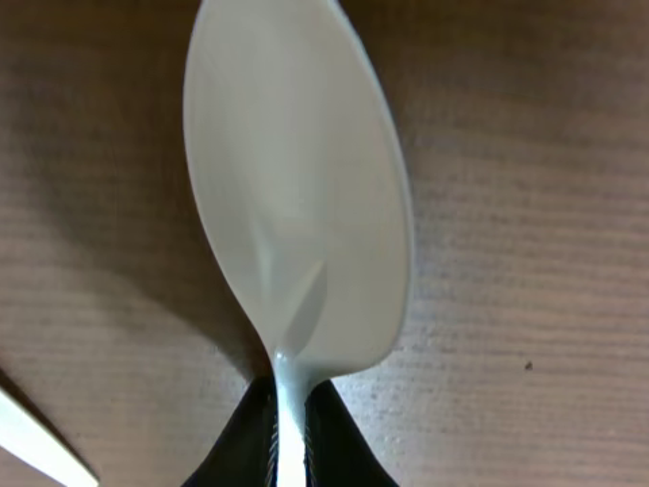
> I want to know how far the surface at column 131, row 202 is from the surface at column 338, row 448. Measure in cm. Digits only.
5.0
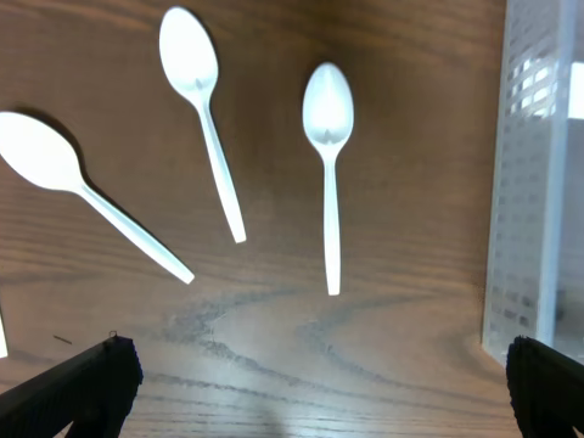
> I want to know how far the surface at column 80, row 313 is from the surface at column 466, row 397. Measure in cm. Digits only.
30.2
